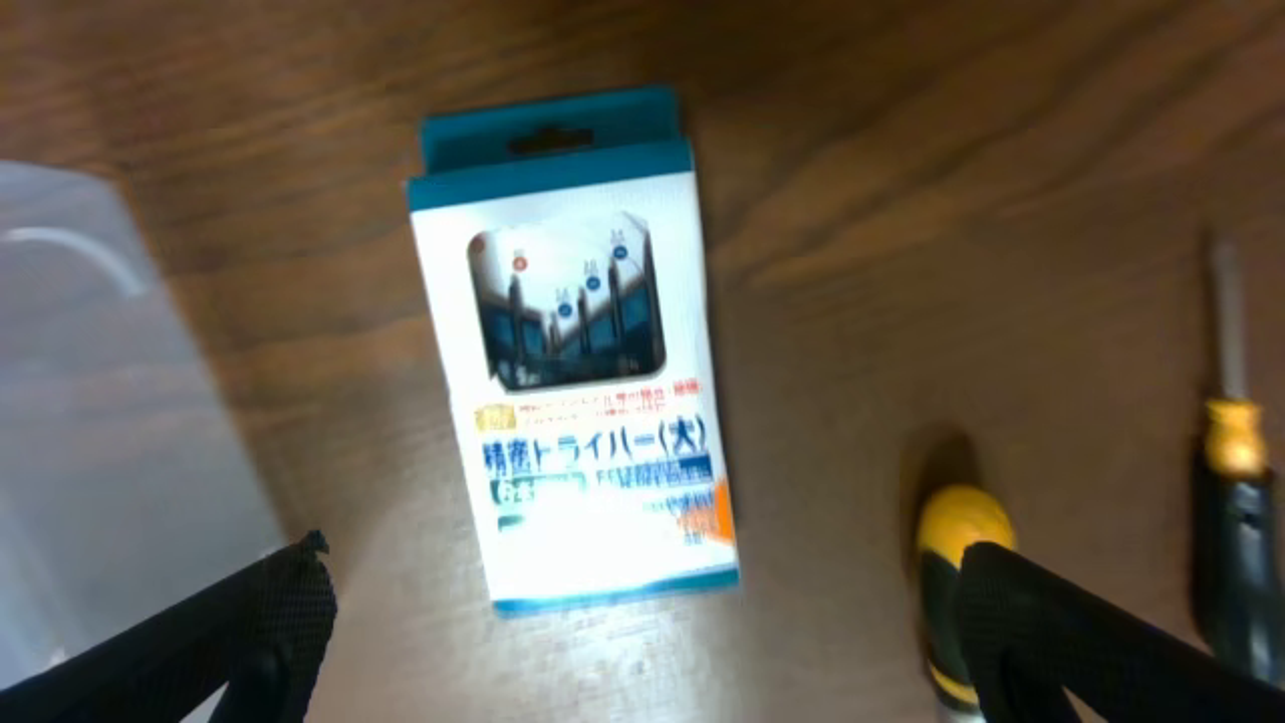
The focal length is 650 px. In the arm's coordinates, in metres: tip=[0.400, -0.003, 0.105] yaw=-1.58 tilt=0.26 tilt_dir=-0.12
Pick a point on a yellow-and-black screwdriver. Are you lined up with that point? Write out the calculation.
Yellow-and-black screwdriver: at (1237, 601)
Going straight down, the gripper lands at: (628, 428)
Gap right in the picture ≈ 0.198 m
Gap up in the picture ≈ -0.061 m
Picture right, in the arm's axes = (cos(yaw), sin(yaw)) = (cos(-1.58), sin(-1.58)) = (-0.009, -1.000)
Picture up, in the arm's axes = (-sin(yaw), cos(yaw)) = (1.000, -0.009)
Move = gap right × picture right + gap up × picture up = 0.198 × (-0.009, -1.000) + (-0.061) × (1.000, -0.009) = (-0.063, -0.197) m
New position = tip + move = (0.400, -0.003) + (-0.063, -0.197) = (0.337, -0.200) m
Distance to move = √((-0.063)² + (-0.197)²) = 0.207 m
Lined up (within 0.02 m)? 0.207 ≥ 0.02, so no
